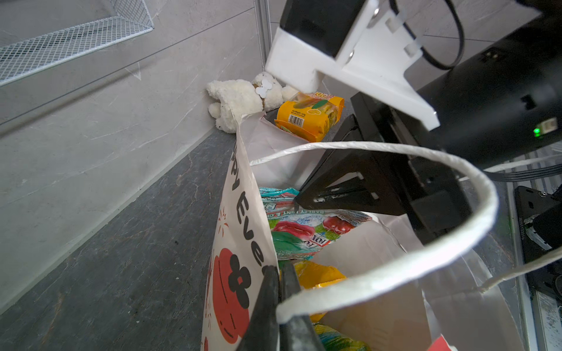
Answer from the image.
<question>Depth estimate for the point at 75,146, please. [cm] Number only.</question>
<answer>37.2</answer>
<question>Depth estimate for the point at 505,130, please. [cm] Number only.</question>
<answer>9.0</answer>
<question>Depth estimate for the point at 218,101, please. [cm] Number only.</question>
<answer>61.2</answer>
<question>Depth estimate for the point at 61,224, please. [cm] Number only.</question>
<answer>39.1</answer>
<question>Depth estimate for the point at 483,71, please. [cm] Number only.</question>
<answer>9.6</answer>
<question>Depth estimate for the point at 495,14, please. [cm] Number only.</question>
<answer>42.1</answer>
